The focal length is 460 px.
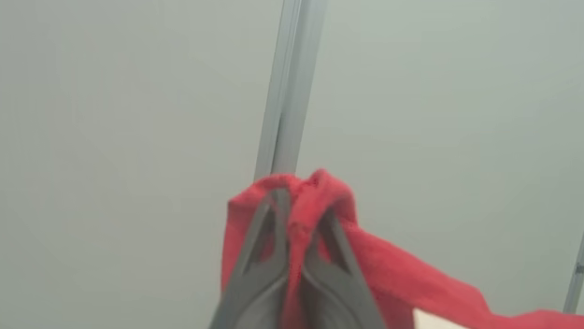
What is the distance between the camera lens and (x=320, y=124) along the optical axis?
736 mm

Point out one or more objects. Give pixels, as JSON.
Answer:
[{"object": "bunched red fabric", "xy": [302, 192]}]

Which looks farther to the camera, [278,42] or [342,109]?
[342,109]

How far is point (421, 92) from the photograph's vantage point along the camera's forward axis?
0.835m

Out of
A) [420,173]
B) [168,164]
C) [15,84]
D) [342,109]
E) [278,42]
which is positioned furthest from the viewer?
[420,173]

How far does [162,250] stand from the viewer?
62.9 cm

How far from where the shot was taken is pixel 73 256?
567 mm

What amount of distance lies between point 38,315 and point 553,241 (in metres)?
1.143

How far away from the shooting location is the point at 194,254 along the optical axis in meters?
0.658

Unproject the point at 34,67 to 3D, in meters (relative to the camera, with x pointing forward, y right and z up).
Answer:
(0.514, -0.289, 0.108)

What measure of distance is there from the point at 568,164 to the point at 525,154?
183 mm

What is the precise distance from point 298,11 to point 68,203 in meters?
0.410

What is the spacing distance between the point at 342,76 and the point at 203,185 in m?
0.284

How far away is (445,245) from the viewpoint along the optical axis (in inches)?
36.97

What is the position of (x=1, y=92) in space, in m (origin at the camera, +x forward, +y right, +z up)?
(0.500, -0.317, 0.078)

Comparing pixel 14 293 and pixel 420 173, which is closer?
pixel 14 293

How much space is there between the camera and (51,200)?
54.4 cm

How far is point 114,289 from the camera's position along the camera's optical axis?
23.63 inches
